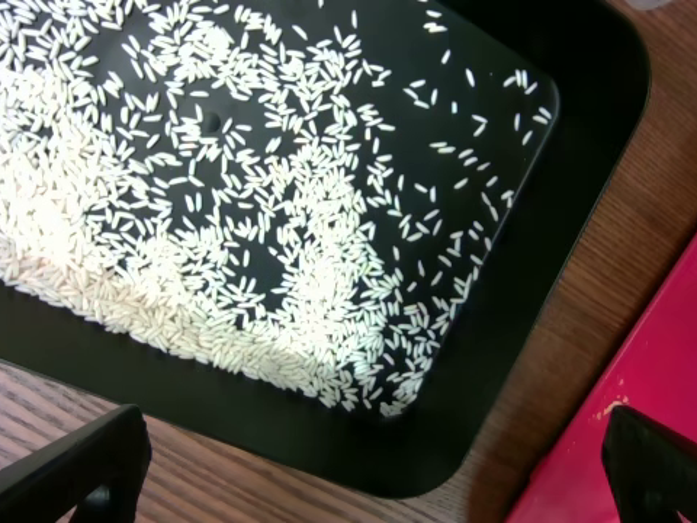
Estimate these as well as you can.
### I want the one farther from the camera, the point at (111, 497) or the point at (247, 26).
The point at (247, 26).

### I want the one farther from the camera, the point at (626, 259) or the point at (532, 256).
The point at (626, 259).

### Checking: how far is the point at (459, 157) from my camera right now, in centimetres?
19.0cm.

### So how far away from us is the point at (623, 196) in this picture, in centimetres?
20.5cm.

